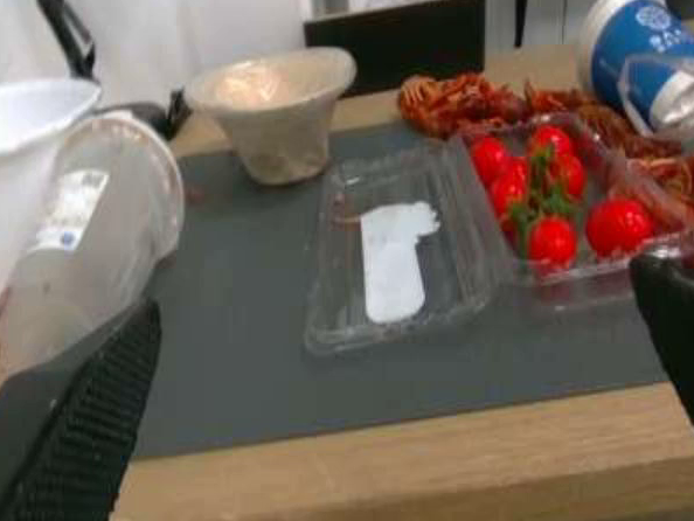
<question>Where along the depth axis is point (273,361), counting from the camera?</question>
<answer>30.8 cm.</answer>
<question>How far into the scene is point (418,62), counting from the camera?</question>
<answer>73.5 cm.</answer>
<question>What distance separates point (355,23) from the camera?</question>
<answer>70.9 cm.</answer>
